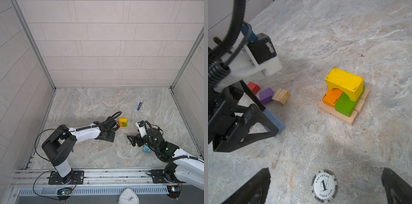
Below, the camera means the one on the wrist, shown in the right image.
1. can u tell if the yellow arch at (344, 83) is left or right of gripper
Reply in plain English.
My answer: right.
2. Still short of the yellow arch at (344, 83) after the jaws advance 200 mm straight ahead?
no
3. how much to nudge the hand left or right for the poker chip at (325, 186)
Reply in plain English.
Close to 3 mm right.
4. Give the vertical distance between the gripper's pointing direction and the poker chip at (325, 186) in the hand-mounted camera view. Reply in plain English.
A correction of 87 mm down.
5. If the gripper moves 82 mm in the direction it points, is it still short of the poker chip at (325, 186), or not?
no
